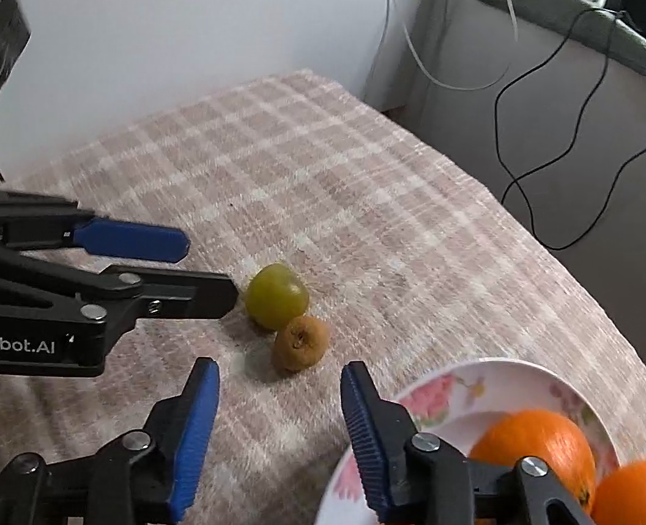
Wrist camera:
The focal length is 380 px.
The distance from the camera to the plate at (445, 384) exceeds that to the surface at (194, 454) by 8.2 centimetres.
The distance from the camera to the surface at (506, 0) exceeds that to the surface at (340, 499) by 25.0 centimetres.
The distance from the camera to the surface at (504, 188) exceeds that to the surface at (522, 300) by 29.1 centimetres.
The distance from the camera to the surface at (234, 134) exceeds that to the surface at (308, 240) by 5.9 centimetres.
